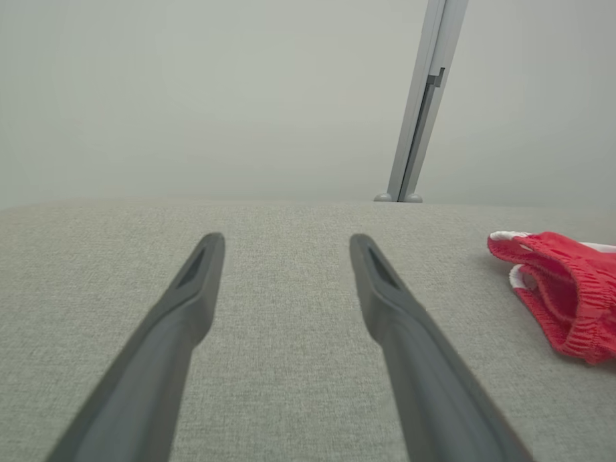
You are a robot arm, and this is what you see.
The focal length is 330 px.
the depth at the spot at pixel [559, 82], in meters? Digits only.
0.630

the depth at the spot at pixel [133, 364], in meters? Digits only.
0.062

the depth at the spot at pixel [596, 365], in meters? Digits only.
0.220

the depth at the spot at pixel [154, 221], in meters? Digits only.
0.355

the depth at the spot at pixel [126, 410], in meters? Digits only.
0.056

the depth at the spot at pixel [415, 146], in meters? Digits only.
0.699

